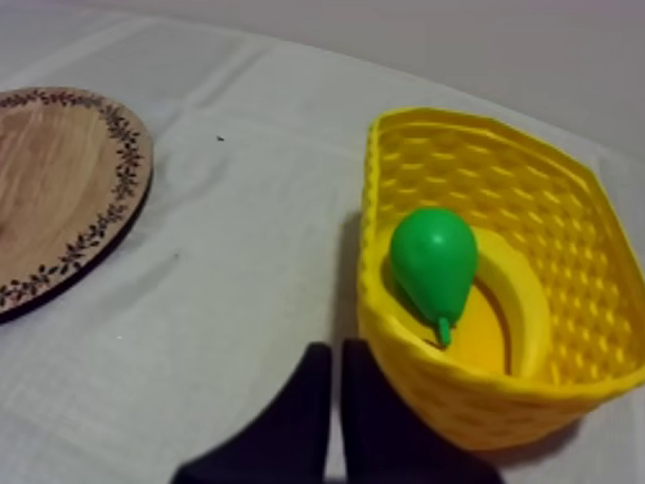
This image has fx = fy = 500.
By my estimate, the point at [43, 97] is 452 millimetres from the camera.
By my estimate, the green pear located at [434, 264] is 307 millimetres from the camera.
By my estimate, the banana located at [514, 309] is 333 millimetres from the camera.
